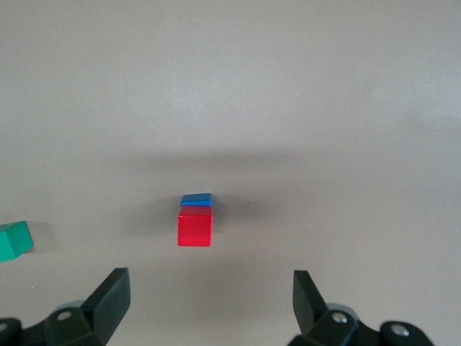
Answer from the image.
Give your best guess for how wide the red block at [194, 226] is. -> 0.049 m.
How far off is the red block at [194, 226] from the blue block at [196, 199]? -> 0.068 m.
